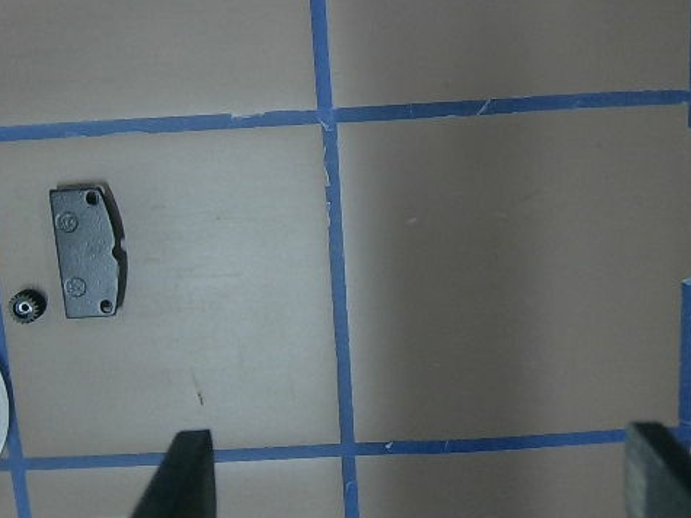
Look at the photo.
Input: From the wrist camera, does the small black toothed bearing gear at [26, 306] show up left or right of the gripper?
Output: Left
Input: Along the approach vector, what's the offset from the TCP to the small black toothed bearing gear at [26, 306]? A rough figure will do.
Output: 30 cm
